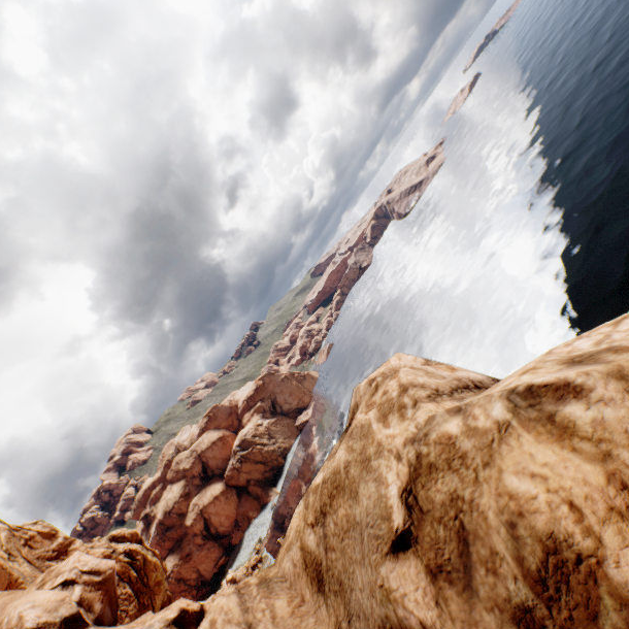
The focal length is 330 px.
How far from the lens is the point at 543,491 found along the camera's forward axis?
1.89 metres

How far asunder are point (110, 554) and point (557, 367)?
50112 millimetres

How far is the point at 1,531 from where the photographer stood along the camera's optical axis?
31.7 m

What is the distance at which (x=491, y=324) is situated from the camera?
50.8 m

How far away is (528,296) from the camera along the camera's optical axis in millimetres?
46948

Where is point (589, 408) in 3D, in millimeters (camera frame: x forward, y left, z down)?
(1937, -1634, 564)

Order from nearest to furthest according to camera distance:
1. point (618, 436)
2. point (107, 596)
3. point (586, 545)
1. point (586, 545)
2. point (618, 436)
3. point (107, 596)

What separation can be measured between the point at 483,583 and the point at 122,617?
46.9 m

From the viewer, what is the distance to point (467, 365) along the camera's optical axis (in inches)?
1976

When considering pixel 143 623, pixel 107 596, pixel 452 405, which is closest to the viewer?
pixel 452 405

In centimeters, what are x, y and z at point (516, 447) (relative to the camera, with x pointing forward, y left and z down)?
(213, -132, 87)

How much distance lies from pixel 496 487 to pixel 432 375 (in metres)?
1.91

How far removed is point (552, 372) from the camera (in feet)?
7.49

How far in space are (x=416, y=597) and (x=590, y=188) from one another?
6425 centimetres

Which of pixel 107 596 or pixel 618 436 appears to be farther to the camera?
pixel 107 596

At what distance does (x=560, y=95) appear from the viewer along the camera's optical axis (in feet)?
250

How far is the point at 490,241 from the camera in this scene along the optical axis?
66.1 m

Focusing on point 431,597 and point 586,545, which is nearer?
point 586,545

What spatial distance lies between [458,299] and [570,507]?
2679 inches

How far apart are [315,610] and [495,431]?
3349 mm

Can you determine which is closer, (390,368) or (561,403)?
(561,403)

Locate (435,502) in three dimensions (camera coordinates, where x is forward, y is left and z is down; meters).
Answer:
(2.56, -0.95, 1.49)

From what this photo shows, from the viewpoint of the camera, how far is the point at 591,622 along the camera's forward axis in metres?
1.57
